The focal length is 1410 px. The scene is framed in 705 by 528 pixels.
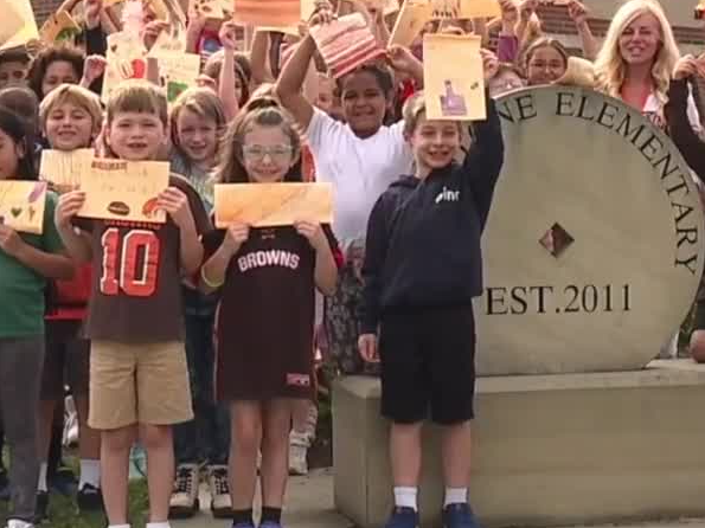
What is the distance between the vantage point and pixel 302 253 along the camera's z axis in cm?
469

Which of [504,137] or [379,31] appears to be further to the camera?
[379,31]

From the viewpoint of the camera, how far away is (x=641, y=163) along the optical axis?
17.7 ft

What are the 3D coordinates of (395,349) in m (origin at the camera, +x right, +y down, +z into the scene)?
(0.14, 0.29, 4.78)

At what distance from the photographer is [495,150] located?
4.81 metres

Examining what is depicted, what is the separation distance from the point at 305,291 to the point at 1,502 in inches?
67.1

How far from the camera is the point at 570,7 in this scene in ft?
21.5

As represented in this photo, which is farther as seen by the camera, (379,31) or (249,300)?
(379,31)

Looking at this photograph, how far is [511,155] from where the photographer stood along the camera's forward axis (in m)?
5.31

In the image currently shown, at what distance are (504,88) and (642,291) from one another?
1144 mm

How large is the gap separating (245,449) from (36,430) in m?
0.77

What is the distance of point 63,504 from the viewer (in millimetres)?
5516

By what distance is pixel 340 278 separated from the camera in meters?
5.25

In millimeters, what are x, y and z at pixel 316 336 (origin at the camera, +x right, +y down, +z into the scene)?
(-139, 284, 5522)

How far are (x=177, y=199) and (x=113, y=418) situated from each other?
2.40 feet

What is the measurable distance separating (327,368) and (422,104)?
1518 millimetres

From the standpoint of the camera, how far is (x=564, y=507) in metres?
5.19

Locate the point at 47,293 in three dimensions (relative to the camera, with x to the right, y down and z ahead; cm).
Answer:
(-114, 11, 529)

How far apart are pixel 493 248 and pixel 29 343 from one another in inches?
68.6

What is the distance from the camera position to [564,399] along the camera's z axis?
517 cm
